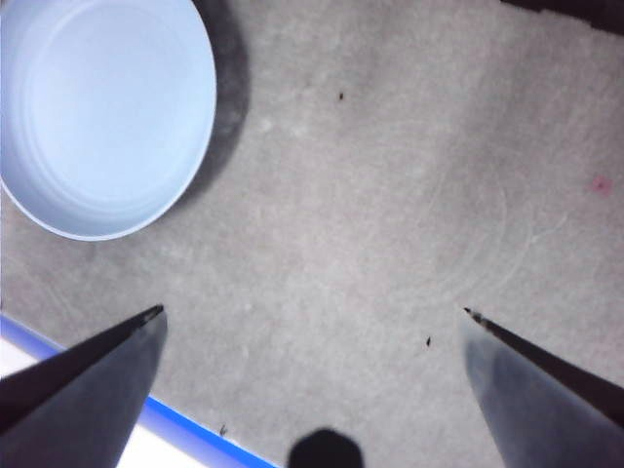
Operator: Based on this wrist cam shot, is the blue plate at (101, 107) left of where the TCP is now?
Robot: Yes
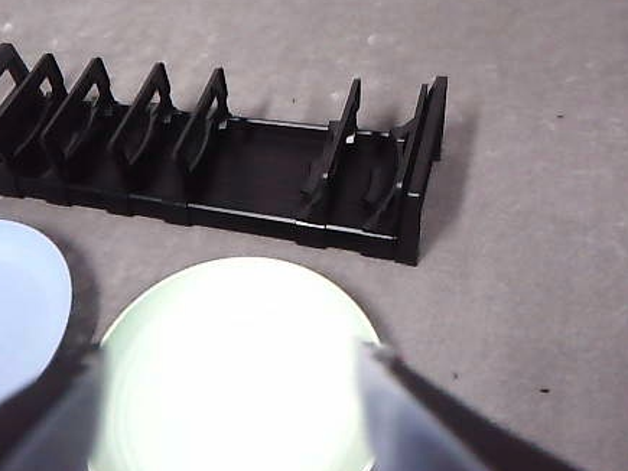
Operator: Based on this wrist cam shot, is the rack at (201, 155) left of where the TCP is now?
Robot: Yes
